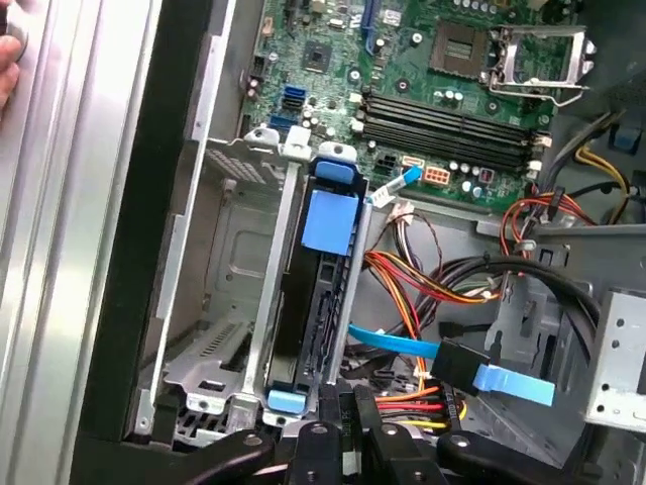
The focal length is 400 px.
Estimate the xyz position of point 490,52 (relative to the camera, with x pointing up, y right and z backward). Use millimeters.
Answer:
(160, 136, -323)

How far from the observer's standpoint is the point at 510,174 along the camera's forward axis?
0.326 metres

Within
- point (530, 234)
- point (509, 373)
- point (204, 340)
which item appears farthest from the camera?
point (530, 234)

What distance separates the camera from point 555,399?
0.255 meters

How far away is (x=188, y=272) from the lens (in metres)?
0.265

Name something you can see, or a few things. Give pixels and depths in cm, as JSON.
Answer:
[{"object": "green motherboard", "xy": [444, 91], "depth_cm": 32.3}]

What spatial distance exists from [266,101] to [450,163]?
0.504ft

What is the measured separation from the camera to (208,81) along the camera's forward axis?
0.168 meters

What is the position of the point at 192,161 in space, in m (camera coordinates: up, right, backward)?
(0.037, -0.055, -0.168)

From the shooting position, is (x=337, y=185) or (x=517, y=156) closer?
(x=337, y=185)

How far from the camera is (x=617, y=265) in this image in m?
0.227

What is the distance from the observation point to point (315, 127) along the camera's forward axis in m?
0.319

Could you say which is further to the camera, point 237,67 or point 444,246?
point 444,246

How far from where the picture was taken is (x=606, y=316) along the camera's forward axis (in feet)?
0.600

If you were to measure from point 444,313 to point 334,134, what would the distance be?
0.177 meters

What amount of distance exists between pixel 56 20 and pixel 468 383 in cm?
40.7

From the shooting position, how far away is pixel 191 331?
285 millimetres

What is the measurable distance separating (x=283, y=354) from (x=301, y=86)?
8.75 inches
